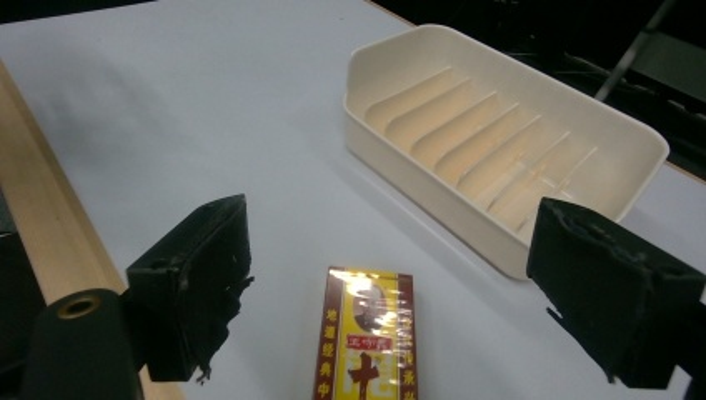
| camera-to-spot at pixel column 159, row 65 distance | 429 millimeters |
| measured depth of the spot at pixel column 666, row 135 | 1533 millimeters |
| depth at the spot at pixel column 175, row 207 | 297 millimeters |
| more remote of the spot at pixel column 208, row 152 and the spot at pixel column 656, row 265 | the spot at pixel column 208, row 152 |
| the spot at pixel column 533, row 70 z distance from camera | 322 millimeters |
